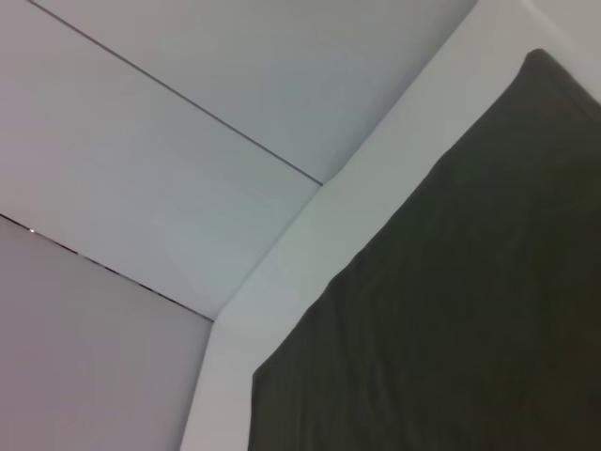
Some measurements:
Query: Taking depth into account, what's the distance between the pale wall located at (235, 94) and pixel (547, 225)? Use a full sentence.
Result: The actual distance between the pale wall located at (235, 94) and pixel (547, 225) is close to 0.56 metres.
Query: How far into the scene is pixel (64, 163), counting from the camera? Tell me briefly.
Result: The camera is separated from pixel (64, 163) by 0.95 metres.
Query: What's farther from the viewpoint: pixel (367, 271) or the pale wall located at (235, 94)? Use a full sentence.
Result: Of pixel (367, 271) and the pale wall located at (235, 94), the one farther from the camera is the pale wall located at (235, 94).
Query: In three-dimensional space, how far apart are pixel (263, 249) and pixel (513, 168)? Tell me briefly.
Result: From pixel (263, 249) to pixel (513, 168) it is 0.62 metres.
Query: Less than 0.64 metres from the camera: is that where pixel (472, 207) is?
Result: Yes
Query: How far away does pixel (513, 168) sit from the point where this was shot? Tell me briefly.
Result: Pixel (513, 168) sits 0.48 metres from the camera.
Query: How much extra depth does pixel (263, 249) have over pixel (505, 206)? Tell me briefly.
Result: The extra depth of pixel (263, 249) over pixel (505, 206) is 0.58 metres.
